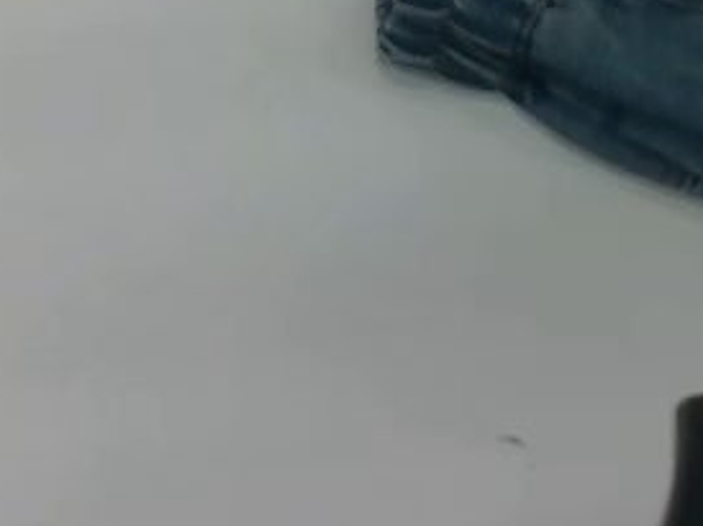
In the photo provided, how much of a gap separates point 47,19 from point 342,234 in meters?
0.118

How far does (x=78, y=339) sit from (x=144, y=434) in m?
0.034

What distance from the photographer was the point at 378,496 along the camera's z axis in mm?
406

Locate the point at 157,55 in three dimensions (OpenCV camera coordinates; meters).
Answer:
(-0.057, -0.062, 0.477)

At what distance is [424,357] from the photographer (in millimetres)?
422

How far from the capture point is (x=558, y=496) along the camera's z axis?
400mm

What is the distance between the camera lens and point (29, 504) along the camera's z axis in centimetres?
41.4

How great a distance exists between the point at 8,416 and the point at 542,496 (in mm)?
139

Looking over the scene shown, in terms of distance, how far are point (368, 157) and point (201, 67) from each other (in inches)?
2.35

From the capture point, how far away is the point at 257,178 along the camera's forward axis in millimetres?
454

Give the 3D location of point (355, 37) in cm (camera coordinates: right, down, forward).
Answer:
(0.1, -6.8, 47.4)

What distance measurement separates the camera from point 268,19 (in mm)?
480

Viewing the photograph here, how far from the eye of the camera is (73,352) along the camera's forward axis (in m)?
0.434

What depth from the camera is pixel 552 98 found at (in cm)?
44.7

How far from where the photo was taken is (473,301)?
1.406 feet

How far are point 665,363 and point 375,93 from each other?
0.119m

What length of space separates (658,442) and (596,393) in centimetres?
2.1

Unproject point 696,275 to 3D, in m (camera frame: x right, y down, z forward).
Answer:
(0.094, 0.004, 0.425)
